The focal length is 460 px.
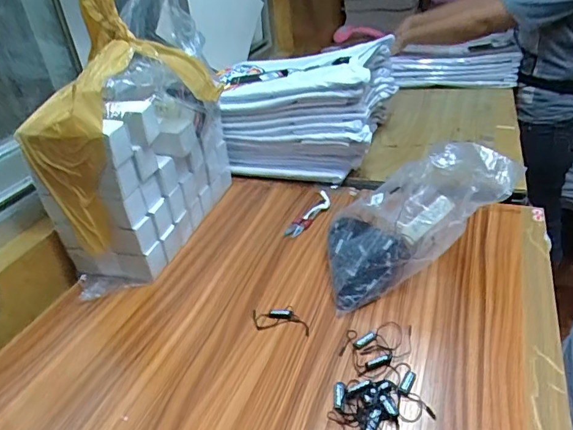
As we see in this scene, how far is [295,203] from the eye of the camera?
77.7 cm

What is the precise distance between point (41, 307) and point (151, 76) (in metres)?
0.334

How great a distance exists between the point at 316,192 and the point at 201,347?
0.353 meters

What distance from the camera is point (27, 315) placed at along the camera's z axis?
61.3 centimetres

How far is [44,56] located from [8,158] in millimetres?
200

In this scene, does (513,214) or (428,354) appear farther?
(513,214)

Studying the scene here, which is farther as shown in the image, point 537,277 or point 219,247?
point 219,247

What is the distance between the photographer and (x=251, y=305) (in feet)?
1.899

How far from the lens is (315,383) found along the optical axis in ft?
1.568

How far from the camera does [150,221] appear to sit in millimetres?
627

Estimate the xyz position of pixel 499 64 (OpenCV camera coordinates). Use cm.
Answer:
(52.9, -37.4, 111.9)

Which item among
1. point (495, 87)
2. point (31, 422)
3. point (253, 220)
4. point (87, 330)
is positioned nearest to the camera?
point (31, 422)

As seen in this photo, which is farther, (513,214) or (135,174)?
(513,214)

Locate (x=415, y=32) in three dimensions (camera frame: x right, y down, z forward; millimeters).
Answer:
(340, -479, 1194)

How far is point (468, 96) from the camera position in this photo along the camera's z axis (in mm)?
1133

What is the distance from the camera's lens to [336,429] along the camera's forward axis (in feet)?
1.401

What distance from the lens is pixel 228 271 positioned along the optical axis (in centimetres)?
64.2

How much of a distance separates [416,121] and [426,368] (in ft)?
2.273

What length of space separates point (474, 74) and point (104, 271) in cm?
98.1

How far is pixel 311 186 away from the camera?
810 millimetres

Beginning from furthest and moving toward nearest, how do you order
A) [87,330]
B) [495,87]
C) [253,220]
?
1. [495,87]
2. [253,220]
3. [87,330]

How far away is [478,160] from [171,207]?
0.418 m

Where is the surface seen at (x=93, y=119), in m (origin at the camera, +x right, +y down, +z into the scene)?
(-0.214, -0.106, 0.524)
